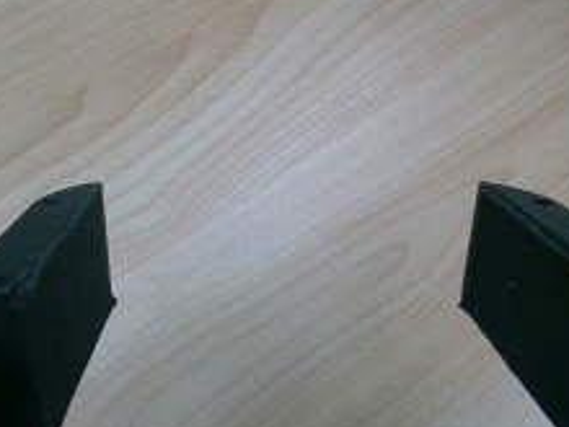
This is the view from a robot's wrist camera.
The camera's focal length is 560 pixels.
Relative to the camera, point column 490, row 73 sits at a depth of 22.7 cm.
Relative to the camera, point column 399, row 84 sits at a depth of 22.3 cm.
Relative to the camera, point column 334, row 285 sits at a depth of 17.8 cm.
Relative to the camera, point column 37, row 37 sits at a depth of 23.6 cm.
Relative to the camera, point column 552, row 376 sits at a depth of 8.5 cm.
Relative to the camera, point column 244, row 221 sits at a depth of 18.9 cm.
